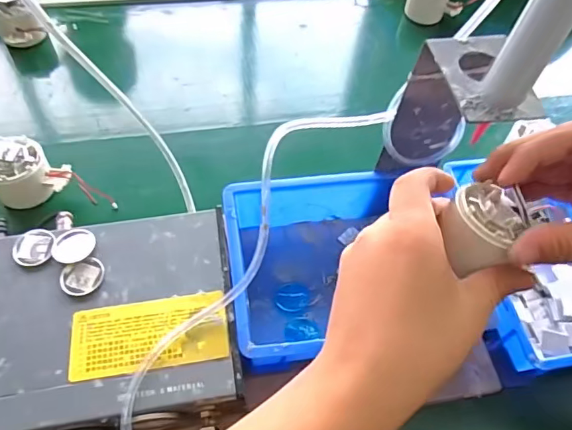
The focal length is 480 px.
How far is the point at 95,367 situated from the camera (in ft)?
1.07

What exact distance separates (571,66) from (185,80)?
2.910 ft

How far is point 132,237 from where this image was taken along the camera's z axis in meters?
0.38

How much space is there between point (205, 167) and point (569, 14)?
0.39 metres

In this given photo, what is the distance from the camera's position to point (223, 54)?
0.62 metres

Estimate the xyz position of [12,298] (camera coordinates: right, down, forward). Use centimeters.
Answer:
(-20.1, 6.2, 35.3)

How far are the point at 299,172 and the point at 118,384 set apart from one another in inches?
13.27

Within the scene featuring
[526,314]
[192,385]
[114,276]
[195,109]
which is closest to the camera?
[192,385]

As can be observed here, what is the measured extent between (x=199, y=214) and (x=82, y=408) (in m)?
0.16

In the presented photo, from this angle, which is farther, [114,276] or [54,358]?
[114,276]

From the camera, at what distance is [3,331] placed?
34.0 centimetres

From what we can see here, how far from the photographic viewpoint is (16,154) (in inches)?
17.43

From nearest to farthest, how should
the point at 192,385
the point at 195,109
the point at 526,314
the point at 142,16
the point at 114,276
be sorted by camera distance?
the point at 192,385
the point at 114,276
the point at 526,314
the point at 195,109
the point at 142,16

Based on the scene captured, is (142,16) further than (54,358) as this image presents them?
Yes

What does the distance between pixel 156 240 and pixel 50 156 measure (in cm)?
17.4

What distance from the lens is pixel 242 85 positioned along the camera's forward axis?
0.60 metres

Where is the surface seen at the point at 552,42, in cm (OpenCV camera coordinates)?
(14.3, -9.2, 25.6)

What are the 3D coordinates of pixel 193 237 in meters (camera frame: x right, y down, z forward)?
(-0.074, 0.018, 0.386)

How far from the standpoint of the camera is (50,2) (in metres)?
0.61

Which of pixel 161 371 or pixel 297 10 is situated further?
pixel 297 10

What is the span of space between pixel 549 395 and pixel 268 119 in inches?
17.33

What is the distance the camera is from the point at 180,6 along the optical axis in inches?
26.60

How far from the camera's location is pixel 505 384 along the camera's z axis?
0.40 meters
